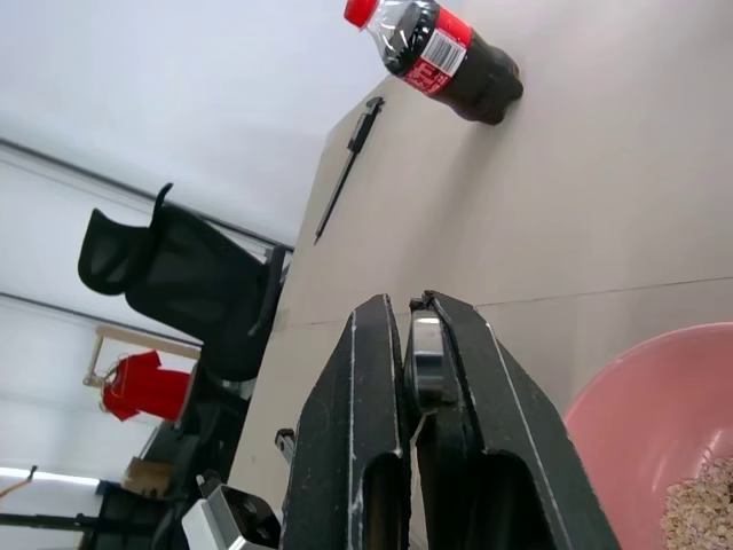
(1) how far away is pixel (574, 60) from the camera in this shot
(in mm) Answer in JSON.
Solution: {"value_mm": 328}
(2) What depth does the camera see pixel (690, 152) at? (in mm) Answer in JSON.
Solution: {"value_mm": 229}
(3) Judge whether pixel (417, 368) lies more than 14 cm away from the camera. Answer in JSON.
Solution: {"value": false}
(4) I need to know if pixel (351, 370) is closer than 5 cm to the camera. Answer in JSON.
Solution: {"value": false}
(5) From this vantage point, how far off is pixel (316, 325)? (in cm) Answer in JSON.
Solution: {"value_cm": 60.2}
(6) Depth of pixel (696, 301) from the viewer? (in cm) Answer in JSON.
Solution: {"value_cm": 20.0}
